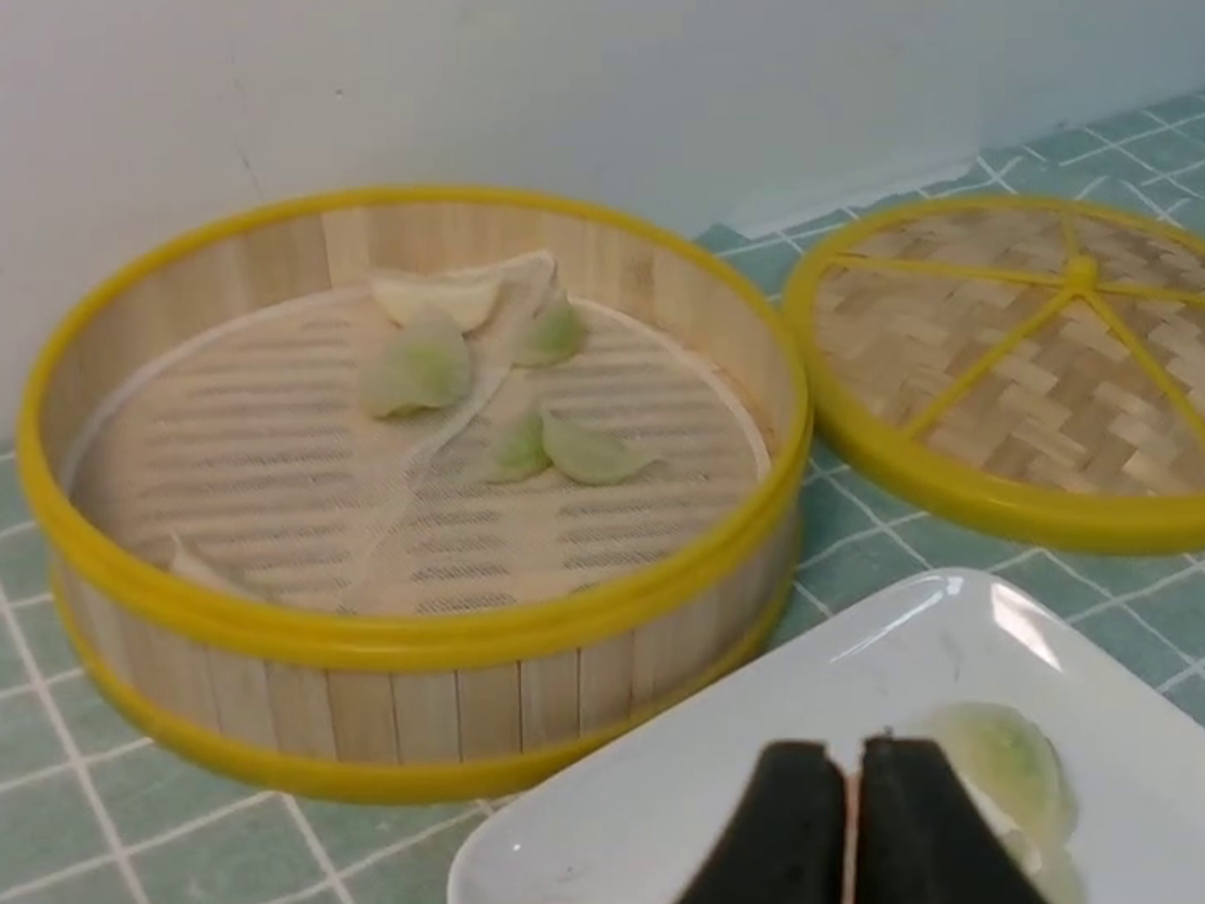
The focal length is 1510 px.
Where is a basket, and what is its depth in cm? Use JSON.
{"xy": [543, 550], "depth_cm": 52.5}
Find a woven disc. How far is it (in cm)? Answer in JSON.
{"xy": [1089, 385], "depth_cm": 63.7}
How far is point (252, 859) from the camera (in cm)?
44.8
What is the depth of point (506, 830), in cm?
43.5
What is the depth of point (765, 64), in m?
0.722
